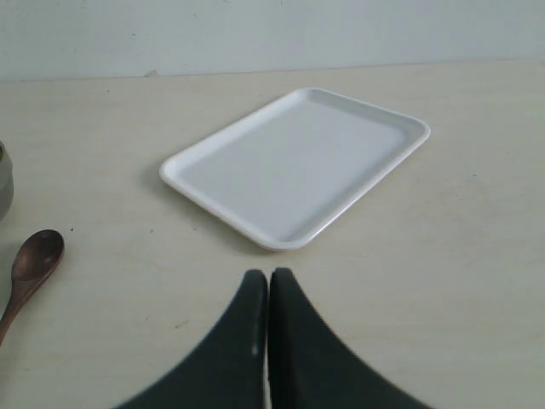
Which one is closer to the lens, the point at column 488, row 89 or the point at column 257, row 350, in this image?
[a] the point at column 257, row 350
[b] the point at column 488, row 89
[a]
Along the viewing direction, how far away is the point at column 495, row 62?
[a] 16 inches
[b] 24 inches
[b]
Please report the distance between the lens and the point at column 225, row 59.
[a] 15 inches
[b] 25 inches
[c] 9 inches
[b]
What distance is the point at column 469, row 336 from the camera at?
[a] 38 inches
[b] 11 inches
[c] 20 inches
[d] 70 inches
[b]
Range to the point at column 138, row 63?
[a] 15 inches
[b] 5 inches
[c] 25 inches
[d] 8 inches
[c]
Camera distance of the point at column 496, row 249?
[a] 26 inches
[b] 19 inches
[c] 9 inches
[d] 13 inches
[d]
